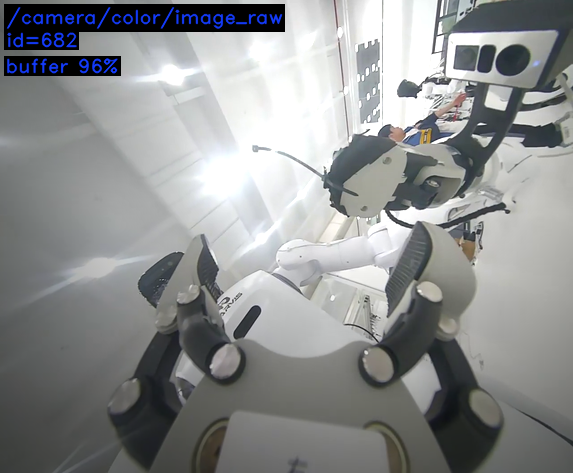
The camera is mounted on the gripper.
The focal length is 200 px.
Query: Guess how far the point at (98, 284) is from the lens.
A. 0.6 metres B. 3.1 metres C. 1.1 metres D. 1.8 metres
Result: B.
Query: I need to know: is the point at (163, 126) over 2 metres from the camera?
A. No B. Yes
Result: B.
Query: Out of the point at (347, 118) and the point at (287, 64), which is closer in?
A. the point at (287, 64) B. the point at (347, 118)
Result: A.
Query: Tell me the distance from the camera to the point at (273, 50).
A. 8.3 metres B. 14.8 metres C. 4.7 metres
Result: C.
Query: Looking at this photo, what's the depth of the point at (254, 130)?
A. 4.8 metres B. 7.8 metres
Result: A.
